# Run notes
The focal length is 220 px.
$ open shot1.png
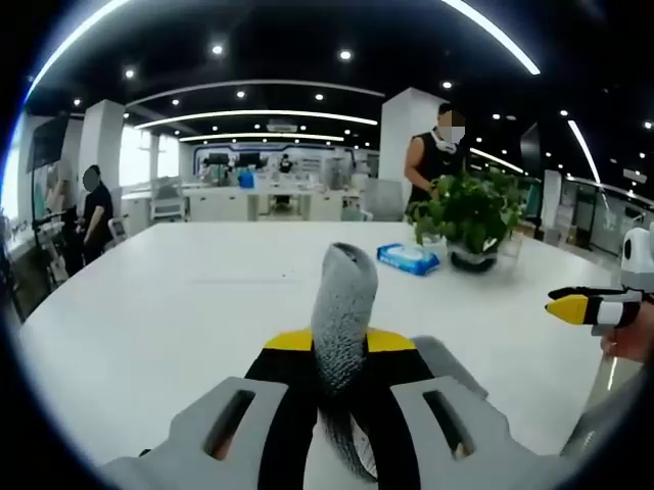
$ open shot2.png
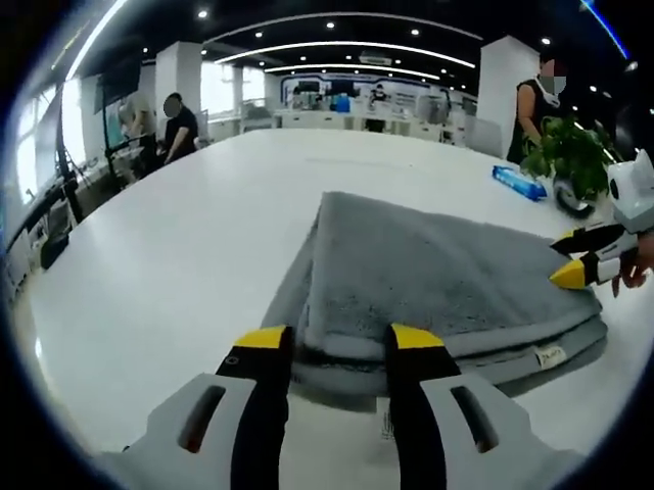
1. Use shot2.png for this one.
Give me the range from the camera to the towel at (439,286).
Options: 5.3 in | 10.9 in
5.3 in
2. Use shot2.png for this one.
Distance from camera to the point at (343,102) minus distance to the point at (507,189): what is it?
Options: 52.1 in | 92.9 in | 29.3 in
92.9 in
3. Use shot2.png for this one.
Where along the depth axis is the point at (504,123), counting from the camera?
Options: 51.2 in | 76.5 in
76.5 in
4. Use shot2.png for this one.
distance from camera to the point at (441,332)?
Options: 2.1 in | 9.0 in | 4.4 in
4.4 in
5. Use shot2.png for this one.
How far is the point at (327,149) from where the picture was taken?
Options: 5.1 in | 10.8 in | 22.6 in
22.6 in
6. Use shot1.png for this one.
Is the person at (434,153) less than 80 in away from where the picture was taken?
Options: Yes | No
Yes
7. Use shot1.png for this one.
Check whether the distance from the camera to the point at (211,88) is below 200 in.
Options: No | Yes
Yes
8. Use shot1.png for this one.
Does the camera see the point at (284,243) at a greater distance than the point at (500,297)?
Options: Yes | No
Yes
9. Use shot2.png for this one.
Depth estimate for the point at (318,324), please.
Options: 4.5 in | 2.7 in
4.5 in
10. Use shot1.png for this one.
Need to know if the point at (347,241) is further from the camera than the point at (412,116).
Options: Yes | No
No
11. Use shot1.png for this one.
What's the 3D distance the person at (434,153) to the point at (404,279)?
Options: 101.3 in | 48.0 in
48.0 in
